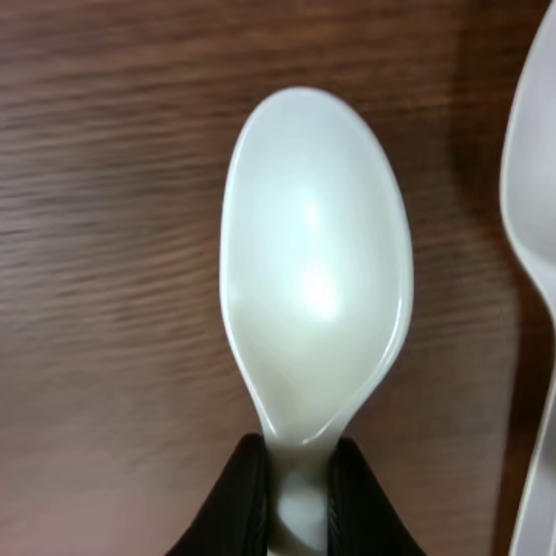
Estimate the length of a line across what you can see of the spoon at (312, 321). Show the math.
Real size ~ 3.4 cm
Endpoints: (224, 321), (408, 321)
Size in the image = 408 - 224 = 184 px
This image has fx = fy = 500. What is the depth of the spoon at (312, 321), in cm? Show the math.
Depth = focal length * real size / size in the image = 500 * 3.4 / 184 = 9.2 cm
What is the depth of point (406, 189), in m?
0.091
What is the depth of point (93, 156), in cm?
9.2
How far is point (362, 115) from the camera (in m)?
0.089
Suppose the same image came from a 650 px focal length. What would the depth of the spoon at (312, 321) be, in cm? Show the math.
Depth = focal length * real size / size in the image = 650 * 3.4 / 184 = 12.0 cm
